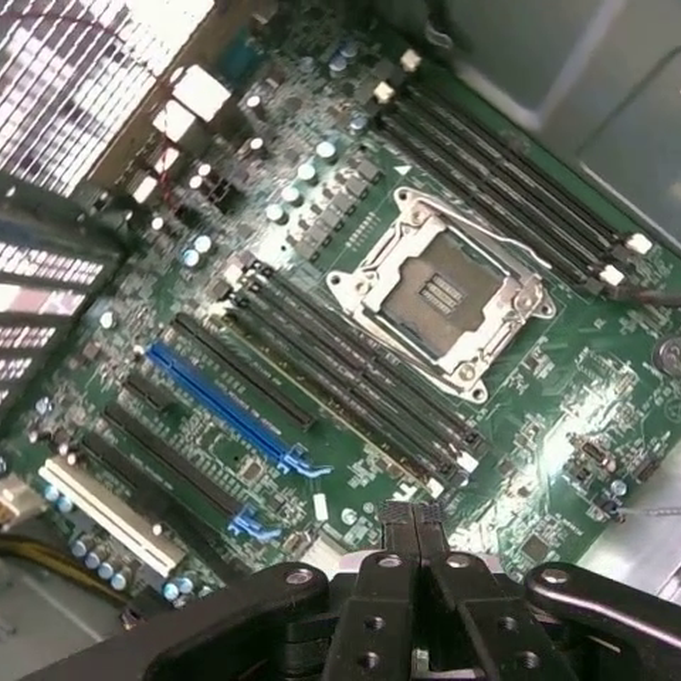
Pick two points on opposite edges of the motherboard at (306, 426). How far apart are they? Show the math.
Actual size: about 30.6 cm
Edges: (168, 599), (534, 144)
Size in pixels = sqrt((534 - 168)^2 + (599 - 144)^2) = 584 px
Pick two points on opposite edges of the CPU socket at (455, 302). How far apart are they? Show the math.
Actual size: about 8.4 cm
Edges: (379, 241), (507, 344)
Size in pixels = sqrt((507 - 379)^2 + (344 - 241)^2) = 164 px
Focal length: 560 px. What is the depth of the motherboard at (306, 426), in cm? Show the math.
Depth = focal length * actual size / size in pixels = 560 * 30.6 / 584 = 29.3 cm
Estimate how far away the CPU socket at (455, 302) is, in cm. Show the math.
Depth = focal length * actual size / size in pixels = 560 * 8.4 / 164 = 28.7 cm
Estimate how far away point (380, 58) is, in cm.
28.9
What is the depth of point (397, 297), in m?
0.29
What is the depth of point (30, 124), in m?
0.31
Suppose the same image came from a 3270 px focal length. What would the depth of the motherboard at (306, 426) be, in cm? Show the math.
Depth = focal length * actual size / size in pixels = 3270 * 30.6 / 584 = 171.3 cm
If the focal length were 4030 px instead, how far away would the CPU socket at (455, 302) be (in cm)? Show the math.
Depth = focal length * actual size / size in pixels = 4030 * 8.4 / 164 = 206.4 cm
